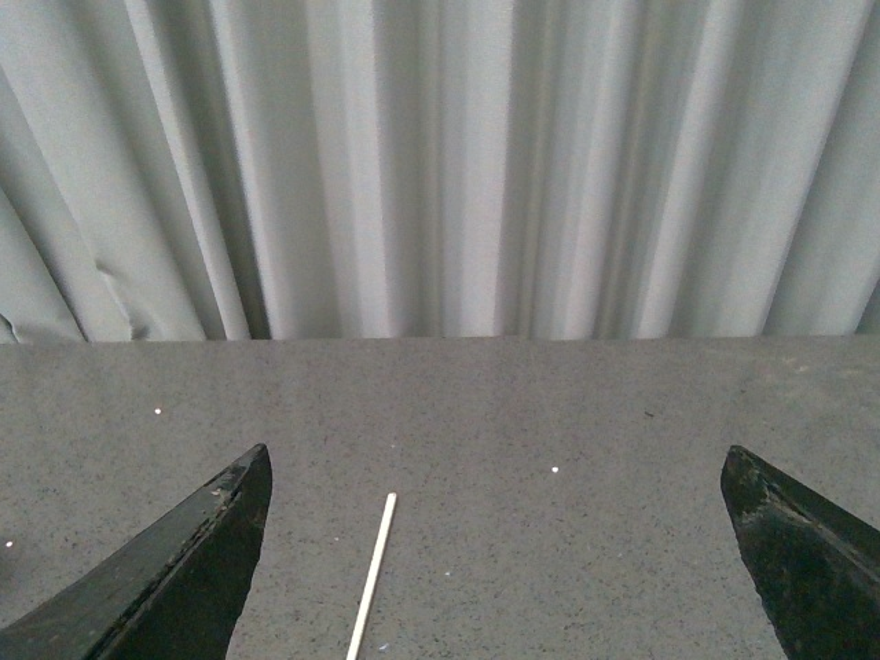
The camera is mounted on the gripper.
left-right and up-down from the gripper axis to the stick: 5.0 centimetres to the left; 28.1 centimetres down
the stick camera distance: 46.6 centimetres
